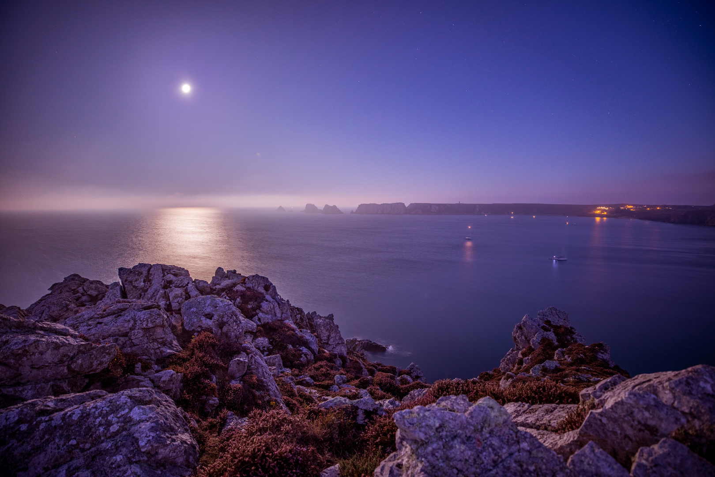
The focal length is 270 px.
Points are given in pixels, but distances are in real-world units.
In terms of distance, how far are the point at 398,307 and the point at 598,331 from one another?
30.8 metres

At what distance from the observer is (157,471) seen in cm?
612

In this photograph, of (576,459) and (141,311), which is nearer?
(576,459)

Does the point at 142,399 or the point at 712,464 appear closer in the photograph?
the point at 712,464

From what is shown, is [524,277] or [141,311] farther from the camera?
[524,277]

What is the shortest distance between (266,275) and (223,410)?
2510 inches

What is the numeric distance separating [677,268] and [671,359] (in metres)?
65.1

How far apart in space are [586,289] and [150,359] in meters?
77.5

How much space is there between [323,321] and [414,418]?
25677 millimetres

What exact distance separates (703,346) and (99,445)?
62515mm

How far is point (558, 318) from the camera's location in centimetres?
2477

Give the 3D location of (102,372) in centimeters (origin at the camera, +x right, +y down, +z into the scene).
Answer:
(-860, 453, 923)

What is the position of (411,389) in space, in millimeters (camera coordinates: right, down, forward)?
(3325, 9295, 16828)

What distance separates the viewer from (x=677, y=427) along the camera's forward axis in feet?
13.6

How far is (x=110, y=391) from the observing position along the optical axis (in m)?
8.86

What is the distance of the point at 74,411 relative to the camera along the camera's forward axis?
21.4 ft

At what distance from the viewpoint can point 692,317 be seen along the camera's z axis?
46.2 m

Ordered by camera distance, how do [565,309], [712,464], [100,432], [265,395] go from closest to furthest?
1. [712,464]
2. [100,432]
3. [265,395]
4. [565,309]

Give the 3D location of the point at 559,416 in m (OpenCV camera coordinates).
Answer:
(4.48, 3.93, 6.05)

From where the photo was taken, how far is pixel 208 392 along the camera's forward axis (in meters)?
10.4

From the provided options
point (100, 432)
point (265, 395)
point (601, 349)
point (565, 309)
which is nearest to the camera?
point (100, 432)

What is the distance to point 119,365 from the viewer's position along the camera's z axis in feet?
31.9

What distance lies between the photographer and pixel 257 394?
11.5 metres
